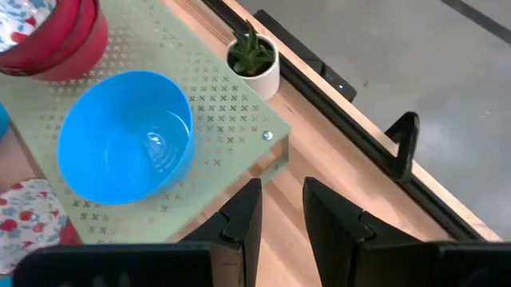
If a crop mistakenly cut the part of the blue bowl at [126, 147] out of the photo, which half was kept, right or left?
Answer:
Right.
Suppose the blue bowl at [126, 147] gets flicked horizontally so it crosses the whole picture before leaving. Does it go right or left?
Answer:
Right.
